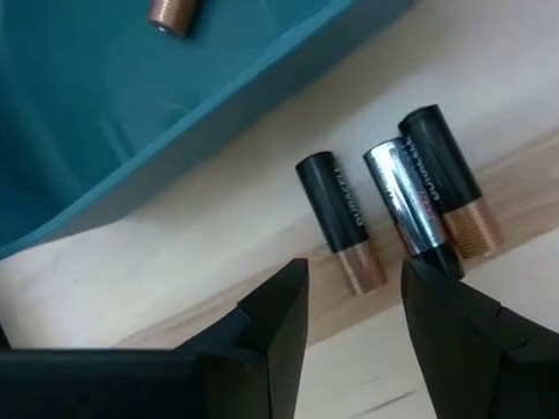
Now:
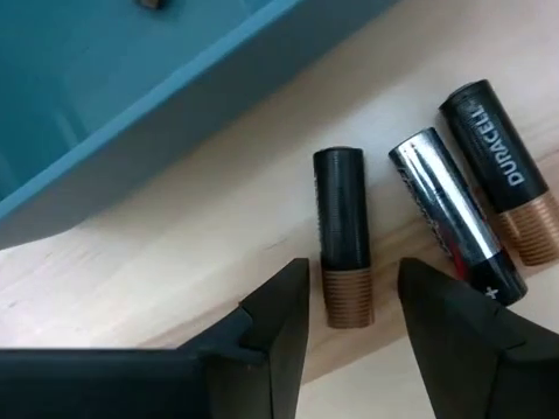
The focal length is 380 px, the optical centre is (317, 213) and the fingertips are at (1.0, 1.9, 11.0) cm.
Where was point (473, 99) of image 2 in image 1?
[422, 121]
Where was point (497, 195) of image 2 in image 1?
[440, 200]
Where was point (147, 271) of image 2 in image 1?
[179, 256]
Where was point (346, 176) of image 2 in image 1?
[325, 179]
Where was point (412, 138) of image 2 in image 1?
[378, 149]
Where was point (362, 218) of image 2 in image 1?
[348, 211]
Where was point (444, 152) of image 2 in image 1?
[402, 161]
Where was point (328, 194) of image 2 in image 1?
[315, 193]
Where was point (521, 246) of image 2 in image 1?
[458, 242]
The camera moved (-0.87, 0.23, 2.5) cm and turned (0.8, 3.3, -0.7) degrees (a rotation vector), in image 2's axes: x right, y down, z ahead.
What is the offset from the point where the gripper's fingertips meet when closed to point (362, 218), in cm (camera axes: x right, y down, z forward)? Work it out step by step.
Same point in image 1: (348, 211)
Lens distortion: small
Without the rotation = (348, 211) rotated by (-0.8, -3.3, 0.7) degrees = (326, 217)
Shift in x = 326 - 362 = -36 px
Pixels from centre = 326 - 317 = 9 px
Depth = (focal length * move right - pixels from centre * move ahead) / shift = (380 * (-0.87) - 9 * 2.5) / (-36) = (-330.6 - 22.5) / (-36) = -353.1 / (-36) = 9.8 cm
Right of the camera = (x - centre x) * depth / focal length = (362 - 317) * 9.8 / 380 = 1.2 cm
Down from the camera = (y - centre y) * depth / focal length = (218 - 213) * 9.8 / 380 = 0.1 cm
From the fingertips = (right, down, depth) - fingertips = (1.2, 0.1, 9.8) - (1.0, 1.9, 11.0) = (0.2, -1.8, -1.2) cm
Is that point where the fingertips would close? no
